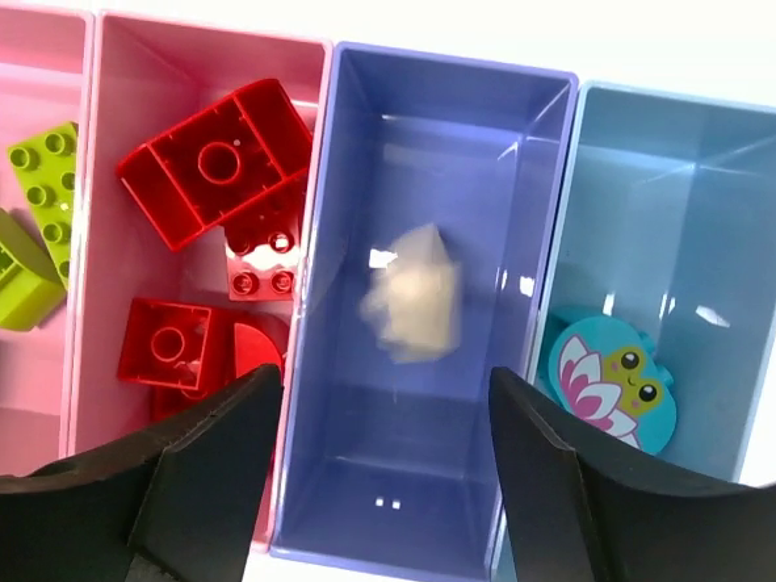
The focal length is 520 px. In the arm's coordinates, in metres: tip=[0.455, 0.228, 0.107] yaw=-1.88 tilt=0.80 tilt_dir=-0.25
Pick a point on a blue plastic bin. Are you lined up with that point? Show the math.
Blue plastic bin: pixel (451, 143)
Going straight down, the gripper lands at: (402, 340)
Gap right in the image ≈ 0.021 m
Gap up in the image ≈ 0.086 m
Image right, in the arm's axes = (cos(yaw), sin(yaw)) = (cos(-1.88), sin(-1.88)) = (-0.304, -0.953)
Image up, in the arm's axes = (-sin(yaw), cos(yaw)) = (0.953, -0.304)
Move = gap right × image right + gap up × image up = 0.021 × (-0.304, -0.953) + 0.086 × (0.953, -0.304) = (0.076, -0.046) m
Target = tip + move = (0.455, 0.228) + (0.076, -0.046) = (0.531, 0.182) m
Length of the move = √(0.076² + (-0.046)²) = 0.089 m
Lined up (within 0.02 m)? 0.089 ≥ 0.02, so no
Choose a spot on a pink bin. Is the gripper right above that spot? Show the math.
Pink bin: pixel (159, 71)
Going straight down, the gripper lands at: (402, 340)
Gap right in the image ≈ -0.086 m
Gap up in the image ≈ 0.104 m
Image right, in the arm's axes = (cos(yaw), sin(yaw)) = (cos(-1.88), sin(-1.88)) = (-0.304, -0.953)
Image up, in the arm's axes = (-sin(yaw), cos(yaw)) = (0.953, -0.304)
Move = gap right × image right + gap up × image up = -0.086 × (-0.304, -0.953) + 0.104 × (0.953, -0.304) = (0.125, 0.050) m
Target = tip + move = (0.455, 0.228) + (0.125, 0.050) = (0.580, 0.278) m
Length of the move = √(0.125² + 0.050²) = 0.135 m
Lined up (within 0.02 m)? 0.135 ≥ 0.02, so no
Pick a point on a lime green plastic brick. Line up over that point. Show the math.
Lime green plastic brick: pixel (16, 288)
Going straight down, the gripper lands at: (402, 340)
Gap right in the image ≈ -0.163 m
Gap up in the image ≈ 0.024 m
Image right, in the arm's axes = (cos(yaw), sin(yaw)) = (cos(-1.88), sin(-1.88)) = (-0.304, -0.953)
Image up, in the arm's axes = (-sin(yaw), cos(yaw)) = (0.953, -0.304)
Move = gap right × image right + gap up × image up = -0.163 × (-0.304, -0.953) + 0.024 × (0.953, -0.304) = (0.072, 0.148) m
Target = tip + move = (0.455, 0.228) + (0.072, 0.148) = (0.527, 0.376) m
Length of the move = √(0.072² + 0.148²) = 0.165 m
Lined up before the move (within 0.02 m)? 0.165 ≥ 0.02, so no
